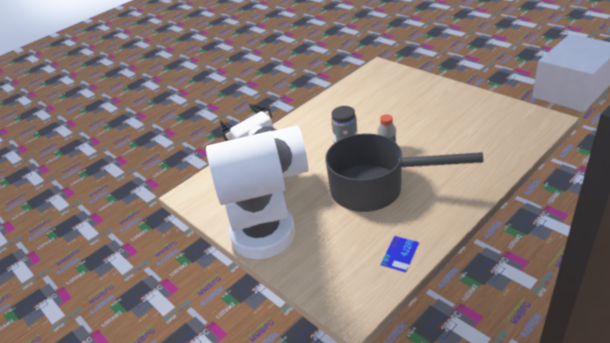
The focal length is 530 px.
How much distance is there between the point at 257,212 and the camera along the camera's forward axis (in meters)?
1.040

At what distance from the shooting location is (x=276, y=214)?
3.458ft

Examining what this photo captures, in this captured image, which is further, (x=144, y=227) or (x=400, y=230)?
(x=144, y=227)

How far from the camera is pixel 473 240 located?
230.0cm

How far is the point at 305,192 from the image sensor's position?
125.0 cm

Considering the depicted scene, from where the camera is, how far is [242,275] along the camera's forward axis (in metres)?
2.303

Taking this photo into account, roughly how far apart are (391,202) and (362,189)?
0.092 m

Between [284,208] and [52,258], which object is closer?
[284,208]

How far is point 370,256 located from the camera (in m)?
1.071

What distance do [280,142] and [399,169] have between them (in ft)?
0.869

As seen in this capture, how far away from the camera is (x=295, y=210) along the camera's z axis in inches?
47.40

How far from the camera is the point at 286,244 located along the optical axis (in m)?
1.104

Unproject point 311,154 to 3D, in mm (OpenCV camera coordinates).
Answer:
(17, -44, 1362)

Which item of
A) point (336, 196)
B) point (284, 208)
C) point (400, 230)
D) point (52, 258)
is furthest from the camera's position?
point (52, 258)

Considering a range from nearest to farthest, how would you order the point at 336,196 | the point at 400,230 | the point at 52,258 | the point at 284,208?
1. the point at 284,208
2. the point at 400,230
3. the point at 336,196
4. the point at 52,258

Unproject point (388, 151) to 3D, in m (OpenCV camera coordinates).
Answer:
(0.196, -0.046, 1.234)

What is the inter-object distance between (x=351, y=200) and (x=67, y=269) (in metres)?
1.834

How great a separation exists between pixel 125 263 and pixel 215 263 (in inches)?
17.50

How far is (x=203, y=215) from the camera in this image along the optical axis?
123.1cm

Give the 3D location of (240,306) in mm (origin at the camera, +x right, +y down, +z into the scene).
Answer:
(-268, 560, 2175)

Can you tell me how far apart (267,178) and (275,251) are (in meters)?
0.251

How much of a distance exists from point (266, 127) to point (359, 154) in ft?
0.763
